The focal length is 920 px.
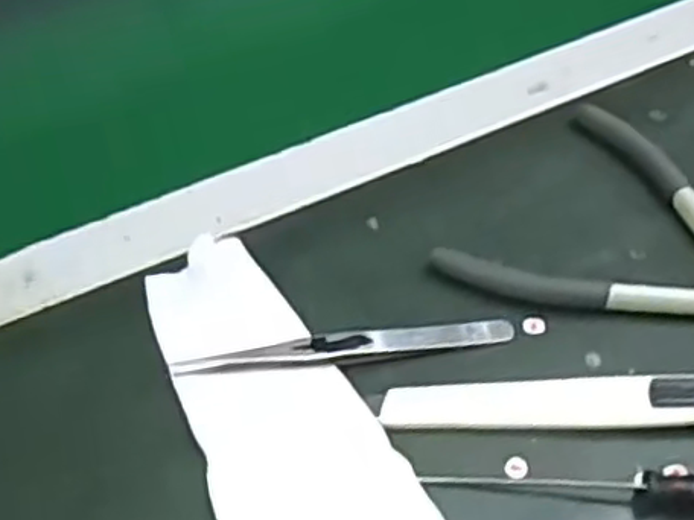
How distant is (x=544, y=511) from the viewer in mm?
317

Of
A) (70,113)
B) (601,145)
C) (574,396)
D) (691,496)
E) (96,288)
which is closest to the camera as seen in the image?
(691,496)

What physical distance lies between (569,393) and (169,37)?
733mm

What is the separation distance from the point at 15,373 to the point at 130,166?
641 mm

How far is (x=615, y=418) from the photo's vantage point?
33.4 centimetres

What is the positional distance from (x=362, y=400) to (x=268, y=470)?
1.69 inches

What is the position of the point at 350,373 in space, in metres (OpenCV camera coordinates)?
(0.001, 0.042, 0.342)

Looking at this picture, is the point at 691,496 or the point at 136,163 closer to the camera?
the point at 691,496

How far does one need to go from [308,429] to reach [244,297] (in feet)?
0.220

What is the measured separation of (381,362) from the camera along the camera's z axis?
0.348 meters

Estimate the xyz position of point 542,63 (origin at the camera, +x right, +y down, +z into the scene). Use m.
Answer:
(0.102, -0.103, 0.487)

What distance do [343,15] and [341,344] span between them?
0.715 metres

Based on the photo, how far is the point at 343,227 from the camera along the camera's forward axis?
0.398 metres

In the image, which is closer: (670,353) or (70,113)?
(670,353)

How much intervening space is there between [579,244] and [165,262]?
0.175 m

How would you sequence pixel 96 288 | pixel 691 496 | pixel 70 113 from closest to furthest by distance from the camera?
pixel 691 496 < pixel 96 288 < pixel 70 113

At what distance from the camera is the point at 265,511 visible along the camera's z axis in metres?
0.307

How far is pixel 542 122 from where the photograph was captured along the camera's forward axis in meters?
0.446

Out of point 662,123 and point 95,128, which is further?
point 95,128

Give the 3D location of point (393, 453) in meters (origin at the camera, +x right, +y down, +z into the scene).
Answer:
(0.016, 0.067, 0.323)

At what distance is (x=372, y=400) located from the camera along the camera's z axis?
33.6 cm

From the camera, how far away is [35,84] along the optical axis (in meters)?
0.902

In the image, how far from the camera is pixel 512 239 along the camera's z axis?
0.398 m
